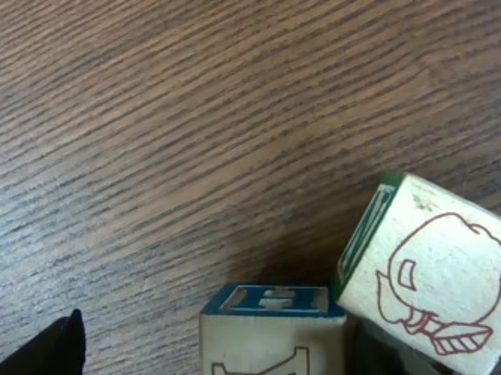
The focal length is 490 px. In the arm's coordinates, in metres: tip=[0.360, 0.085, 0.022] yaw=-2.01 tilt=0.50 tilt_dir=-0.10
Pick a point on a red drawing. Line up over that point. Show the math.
Red drawing: pixel (438, 295)
Where the gripper would land: (218, 338)
Offset right in the image ≈ 0.042 m
Offset up in the image ≈ 0.011 m
Image right, in the arm's axes = (cos(yaw), sin(yaw)) = (cos(-2.01), sin(-2.01)) = (-0.425, -0.905)
Image up, in the arm's axes = (-sin(yaw), cos(yaw)) = (0.905, -0.425)
Move = offset right × image right + offset up × image up = 0.042 × (-0.425, -0.905) + 0.011 × (0.905, -0.425) = (-0.008, -0.043) m
Goal = tip + move = (0.360, 0.085) + (-0.008, -0.043) = (0.352, 0.042) m
Distance to move = √((-0.008)² + (-0.043)²) = 0.044 m
Already lined up (within 0.02 m)? 0.044 ≥ 0.02, so no
